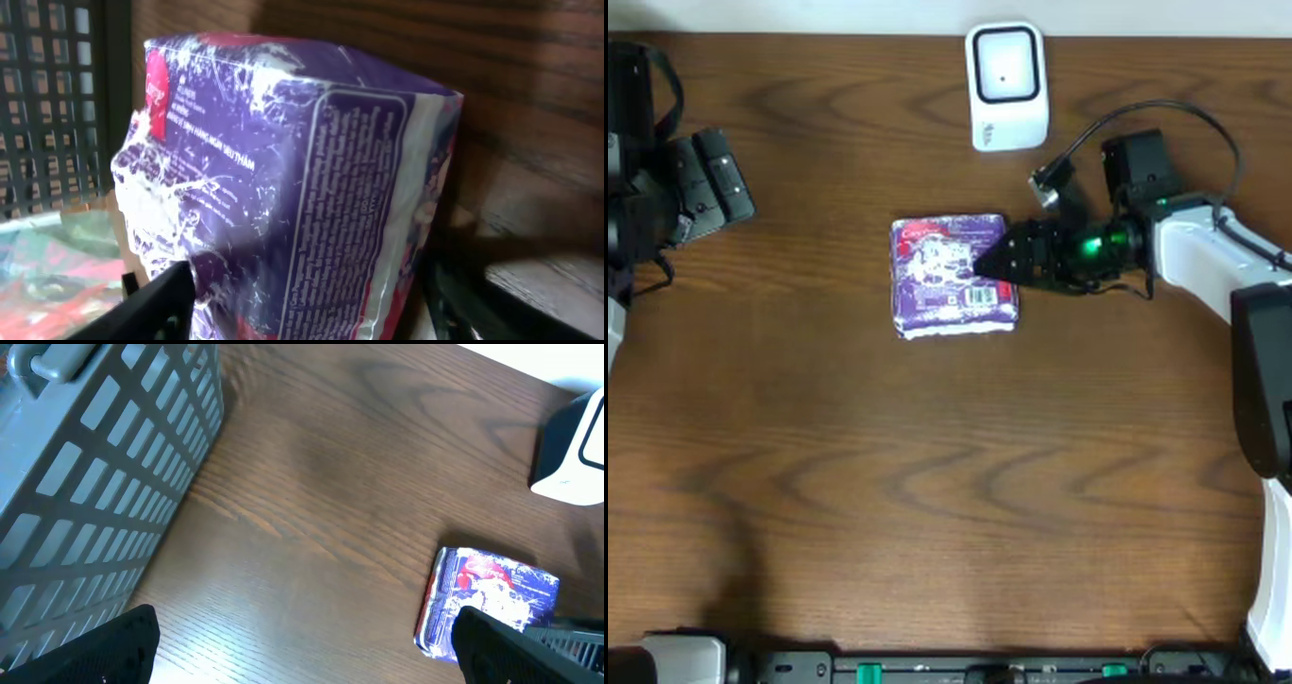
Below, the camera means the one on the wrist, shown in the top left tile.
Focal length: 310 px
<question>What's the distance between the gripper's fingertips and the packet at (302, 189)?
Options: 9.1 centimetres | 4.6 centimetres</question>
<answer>4.6 centimetres</answer>
